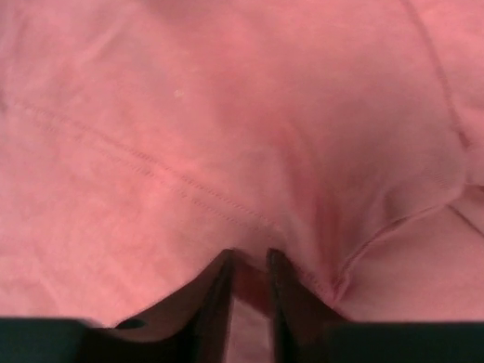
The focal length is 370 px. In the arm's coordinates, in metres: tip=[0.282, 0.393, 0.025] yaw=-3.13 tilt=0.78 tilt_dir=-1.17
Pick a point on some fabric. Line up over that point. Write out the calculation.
Fabric: at (370, 134)
Where the gripper would land: (252, 257)
Gap right in the picture ≈ 0.045 m
Gap up in the picture ≈ 0.049 m
Picture right, in the arm's axes = (cos(yaw), sin(yaw)) = (cos(-3.13), sin(-3.13)) = (-1.000, -0.012)
Picture up, in the arm's axes = (-sin(yaw), cos(yaw)) = (0.012, -1.000)
Move = gap right * picture right + gap up * picture up = 0.045 * (-1.000, -0.012) + 0.049 * (0.012, -1.000) = (-0.044, -0.050) m
Goal = tip + move = (0.282, 0.393) + (-0.044, -0.050) = (0.238, 0.343) m
Length of the move = sqrt((-0.044)^2 + (-0.050)^2) = 0.067 m
Lined up already (within 0.02 m)? 0.067 >= 0.02, so no
